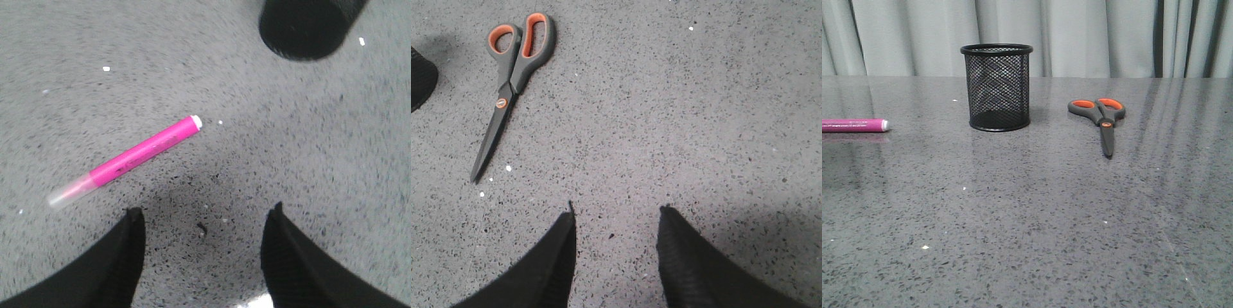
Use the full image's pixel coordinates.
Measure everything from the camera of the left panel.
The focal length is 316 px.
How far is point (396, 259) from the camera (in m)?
0.234
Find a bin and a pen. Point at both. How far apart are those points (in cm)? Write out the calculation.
Bin: pixel (307, 24), depth ~ 25.3 cm
Pen: pixel (138, 156), depth ~ 25.2 cm
Difference across the image ~ 17.0 cm
Depth difference = 25.3 - 25.2 = 0.1 cm
Distance = sqrt(difference across the image**2 + depth difference**2) = sqrt(17.0**2 + 0.1**2) = 17.0 cm
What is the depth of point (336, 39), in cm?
27.5
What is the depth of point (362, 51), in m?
0.294
